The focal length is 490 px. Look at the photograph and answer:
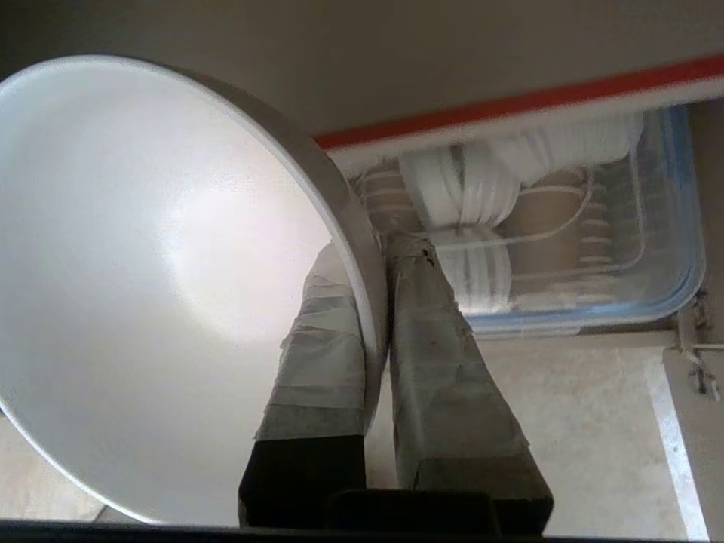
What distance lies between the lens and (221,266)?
6.21 inches

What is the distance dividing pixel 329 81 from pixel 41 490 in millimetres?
995

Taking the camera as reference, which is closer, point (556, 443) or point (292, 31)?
point (292, 31)

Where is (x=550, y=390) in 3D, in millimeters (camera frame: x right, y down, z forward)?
(241, 154, 639)

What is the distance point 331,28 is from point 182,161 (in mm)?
135

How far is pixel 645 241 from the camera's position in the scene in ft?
1.163

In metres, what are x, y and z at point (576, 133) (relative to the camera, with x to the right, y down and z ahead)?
(0.170, -0.111, 0.397)

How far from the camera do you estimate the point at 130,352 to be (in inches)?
5.93

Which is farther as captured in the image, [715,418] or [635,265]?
[715,418]

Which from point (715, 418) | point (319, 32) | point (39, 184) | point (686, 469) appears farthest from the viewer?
point (686, 469)

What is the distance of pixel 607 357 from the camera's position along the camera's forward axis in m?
0.626

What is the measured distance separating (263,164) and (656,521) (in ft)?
2.174

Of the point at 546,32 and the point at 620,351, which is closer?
the point at 546,32

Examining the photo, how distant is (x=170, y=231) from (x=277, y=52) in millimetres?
136

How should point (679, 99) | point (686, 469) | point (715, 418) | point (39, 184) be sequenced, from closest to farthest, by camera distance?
point (39, 184) < point (679, 99) < point (715, 418) < point (686, 469)

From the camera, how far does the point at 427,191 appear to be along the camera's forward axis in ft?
1.384

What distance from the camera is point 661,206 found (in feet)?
1.170

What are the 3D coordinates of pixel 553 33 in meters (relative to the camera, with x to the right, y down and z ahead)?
(0.078, -0.098, 0.203)

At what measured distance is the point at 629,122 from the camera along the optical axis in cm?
39.3

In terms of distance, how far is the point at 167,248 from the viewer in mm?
154

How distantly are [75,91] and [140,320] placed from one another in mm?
76

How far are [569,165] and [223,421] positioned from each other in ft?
1.210

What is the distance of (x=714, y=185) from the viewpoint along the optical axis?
362mm
